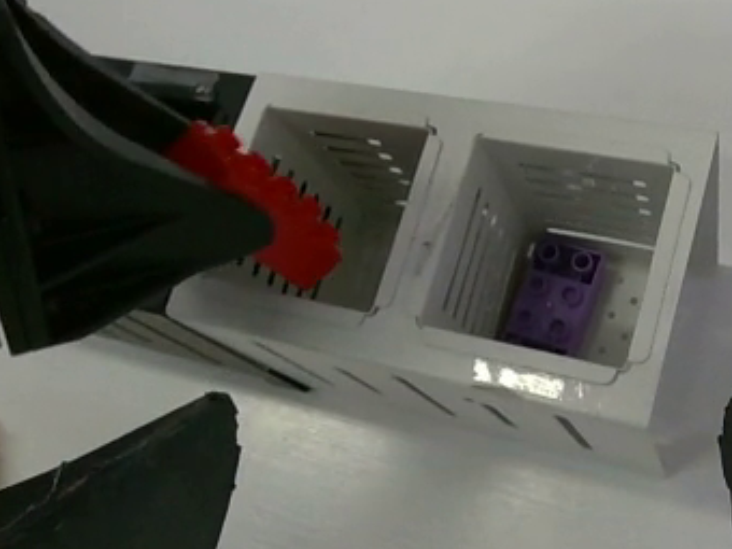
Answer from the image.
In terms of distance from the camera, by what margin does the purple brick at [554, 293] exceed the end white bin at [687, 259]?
Around 101 mm.

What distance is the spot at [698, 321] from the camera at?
Around 385 mm.

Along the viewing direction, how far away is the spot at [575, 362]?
Around 269 mm.

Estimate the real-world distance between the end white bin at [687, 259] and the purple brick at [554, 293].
Around 105 mm.

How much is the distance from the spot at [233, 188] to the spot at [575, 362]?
Around 125 mm.

